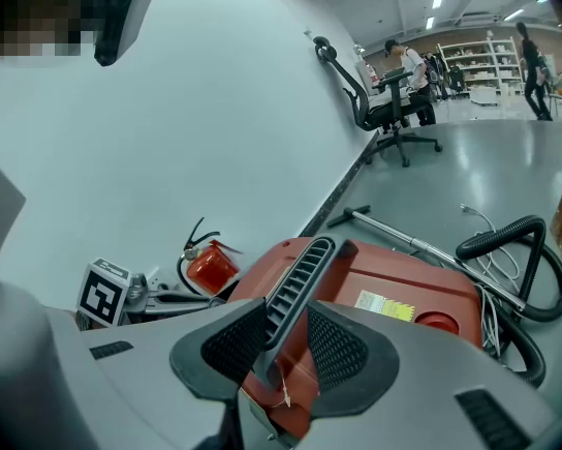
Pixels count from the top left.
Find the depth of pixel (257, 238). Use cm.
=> 64.9 cm
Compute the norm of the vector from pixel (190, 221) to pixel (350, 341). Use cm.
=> 53.4 cm
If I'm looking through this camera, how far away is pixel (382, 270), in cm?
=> 12.5 cm
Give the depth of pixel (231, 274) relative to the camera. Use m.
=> 0.456 m
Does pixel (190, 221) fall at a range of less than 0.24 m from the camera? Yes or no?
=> no
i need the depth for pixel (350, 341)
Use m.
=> 0.061 m
